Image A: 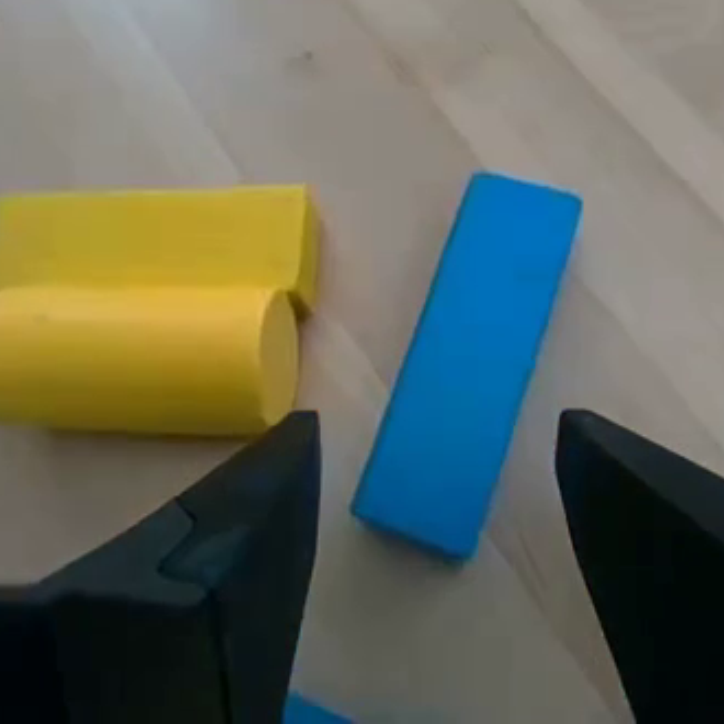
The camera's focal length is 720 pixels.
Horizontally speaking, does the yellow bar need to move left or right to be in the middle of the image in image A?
Right
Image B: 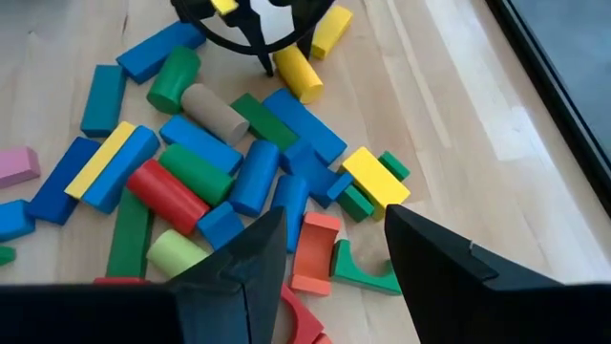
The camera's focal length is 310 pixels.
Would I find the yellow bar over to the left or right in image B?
Left
